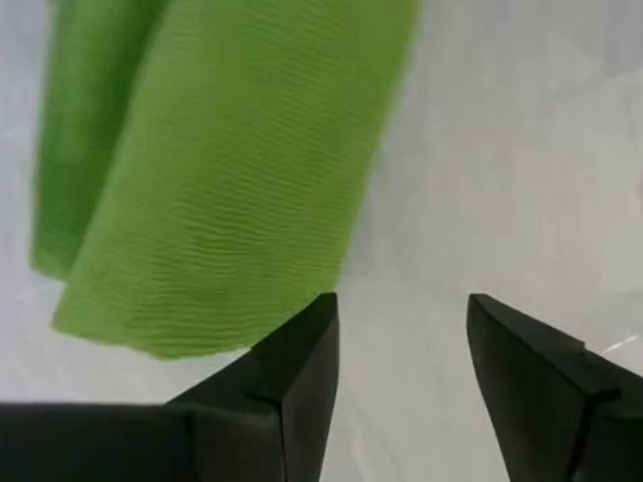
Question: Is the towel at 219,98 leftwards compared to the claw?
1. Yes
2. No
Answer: 1

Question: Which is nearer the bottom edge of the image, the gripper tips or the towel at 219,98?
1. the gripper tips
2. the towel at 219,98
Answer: 1

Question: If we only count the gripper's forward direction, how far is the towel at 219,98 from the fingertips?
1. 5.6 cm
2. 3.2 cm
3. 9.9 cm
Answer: 2

